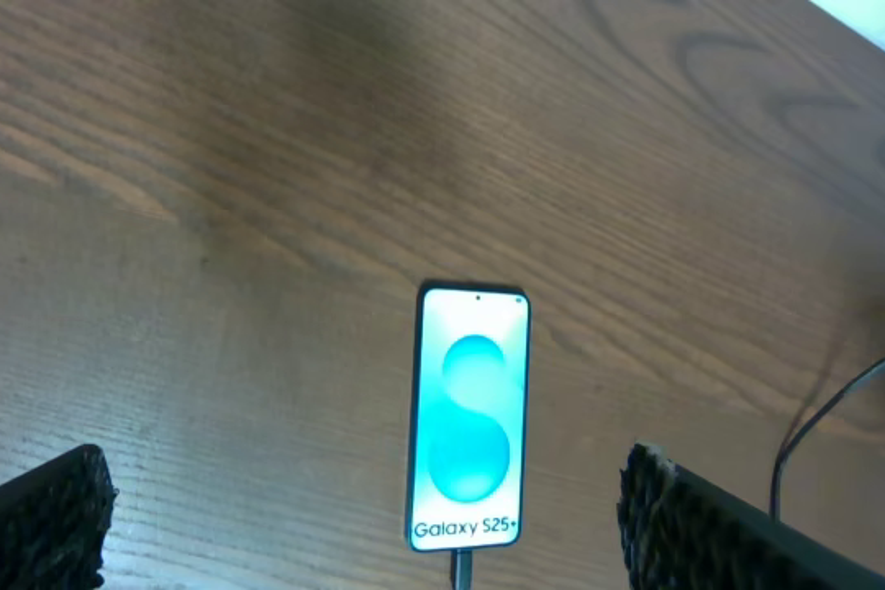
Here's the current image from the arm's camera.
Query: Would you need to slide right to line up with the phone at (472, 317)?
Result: yes
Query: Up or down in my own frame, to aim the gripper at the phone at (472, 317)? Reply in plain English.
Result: Go down.
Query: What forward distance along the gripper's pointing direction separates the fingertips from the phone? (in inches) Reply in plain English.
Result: Roughly 8.4 in.
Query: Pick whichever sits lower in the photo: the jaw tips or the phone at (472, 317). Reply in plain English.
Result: In the photo, the jaw tips appear lower than the phone at (472, 317).
